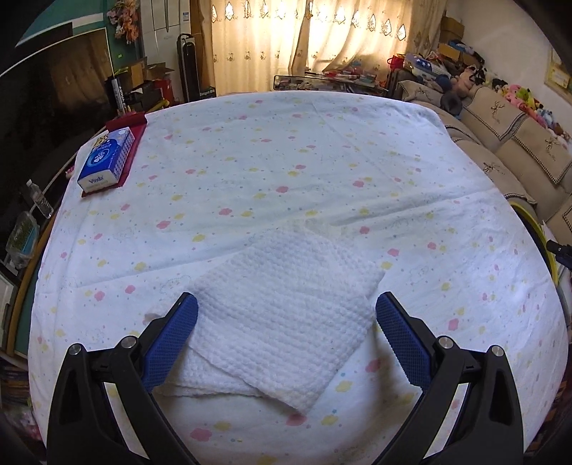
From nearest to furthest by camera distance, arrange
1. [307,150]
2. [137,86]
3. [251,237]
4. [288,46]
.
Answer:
[251,237] < [307,150] < [137,86] < [288,46]

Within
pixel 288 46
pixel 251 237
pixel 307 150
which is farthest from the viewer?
pixel 288 46

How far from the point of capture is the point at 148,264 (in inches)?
4.99

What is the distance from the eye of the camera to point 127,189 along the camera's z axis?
0.564 feet

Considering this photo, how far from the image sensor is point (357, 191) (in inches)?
7.01

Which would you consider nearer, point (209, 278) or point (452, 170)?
point (209, 278)

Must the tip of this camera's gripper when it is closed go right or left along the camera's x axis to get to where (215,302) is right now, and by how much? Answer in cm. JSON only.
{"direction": "left", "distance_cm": 3.9}

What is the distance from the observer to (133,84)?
108.9 centimetres

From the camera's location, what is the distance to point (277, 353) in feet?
0.325

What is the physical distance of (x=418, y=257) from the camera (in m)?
0.140

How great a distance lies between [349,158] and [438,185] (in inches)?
4.31

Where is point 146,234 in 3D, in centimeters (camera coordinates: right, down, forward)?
(-10.3, 0.0, 14.1)

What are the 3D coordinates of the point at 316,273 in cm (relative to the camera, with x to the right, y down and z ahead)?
(1.9, 2.3, 12.9)

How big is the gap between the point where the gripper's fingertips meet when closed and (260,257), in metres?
0.026

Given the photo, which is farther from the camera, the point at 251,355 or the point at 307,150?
the point at 307,150

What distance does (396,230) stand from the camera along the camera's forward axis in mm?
154

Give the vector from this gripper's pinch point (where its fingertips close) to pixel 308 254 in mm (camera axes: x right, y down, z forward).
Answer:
(15, -23, 7)

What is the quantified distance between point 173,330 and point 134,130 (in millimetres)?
267

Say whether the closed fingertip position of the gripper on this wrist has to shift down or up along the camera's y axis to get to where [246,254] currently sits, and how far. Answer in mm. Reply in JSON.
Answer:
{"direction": "up", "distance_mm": 23}

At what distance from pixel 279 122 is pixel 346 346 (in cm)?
24.9

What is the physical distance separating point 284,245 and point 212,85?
262.4 centimetres

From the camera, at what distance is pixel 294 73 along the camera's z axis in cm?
207.5

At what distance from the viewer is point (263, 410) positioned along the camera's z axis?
81 mm

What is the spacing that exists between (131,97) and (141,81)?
200 millimetres

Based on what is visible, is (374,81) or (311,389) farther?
(374,81)

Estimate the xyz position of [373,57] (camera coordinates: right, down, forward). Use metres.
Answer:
(1.047, -2.105, 1.816)

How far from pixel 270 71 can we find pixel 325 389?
2.765 m
